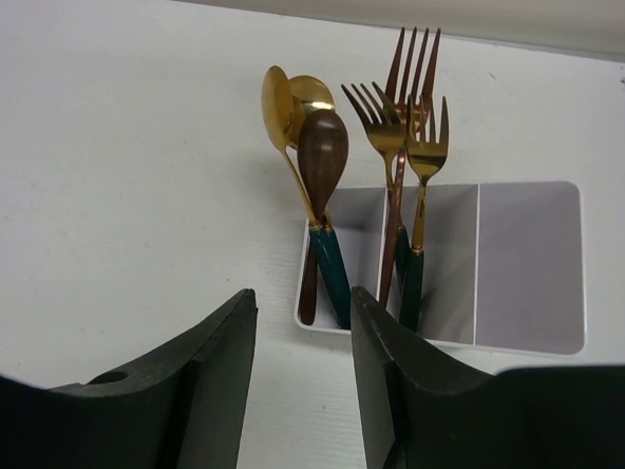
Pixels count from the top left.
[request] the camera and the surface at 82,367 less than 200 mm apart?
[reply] Nope.
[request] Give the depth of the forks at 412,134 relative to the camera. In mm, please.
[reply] ~239 mm.
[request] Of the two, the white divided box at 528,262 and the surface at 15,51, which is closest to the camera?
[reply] The white divided box at 528,262.
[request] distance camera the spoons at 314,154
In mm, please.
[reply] ~257 mm.
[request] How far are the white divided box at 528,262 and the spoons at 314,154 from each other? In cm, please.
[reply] ~14.8 cm.
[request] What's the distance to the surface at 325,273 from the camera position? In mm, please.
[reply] ~284 mm.
